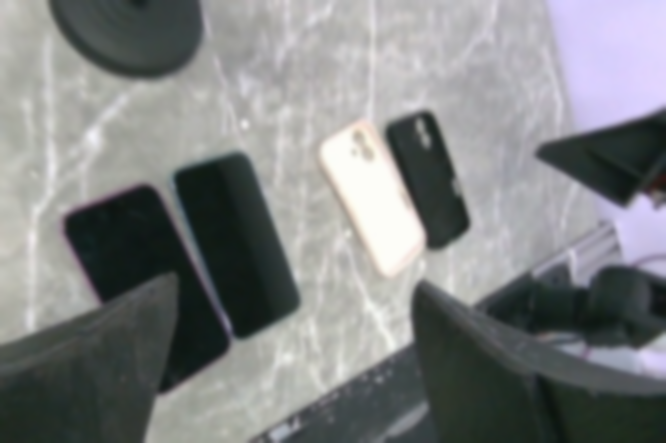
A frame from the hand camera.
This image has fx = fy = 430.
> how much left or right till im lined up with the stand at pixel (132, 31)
128 mm left, more or less.
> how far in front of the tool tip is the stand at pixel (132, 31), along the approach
It's 230 mm.
